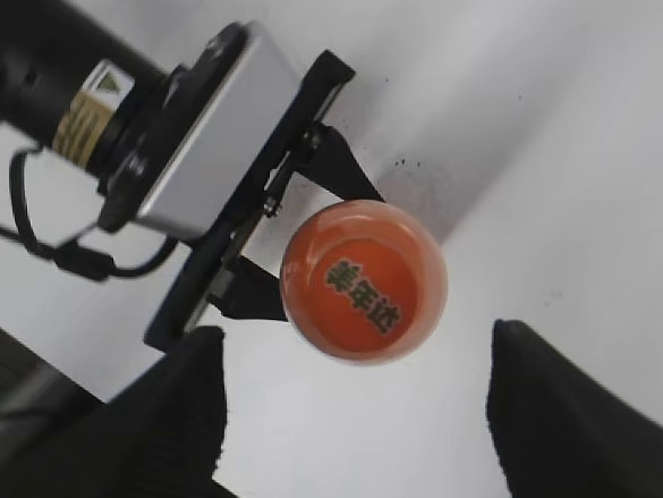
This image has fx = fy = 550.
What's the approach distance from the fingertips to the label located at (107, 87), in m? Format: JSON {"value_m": 0.145}
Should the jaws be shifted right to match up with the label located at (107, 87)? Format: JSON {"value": false}
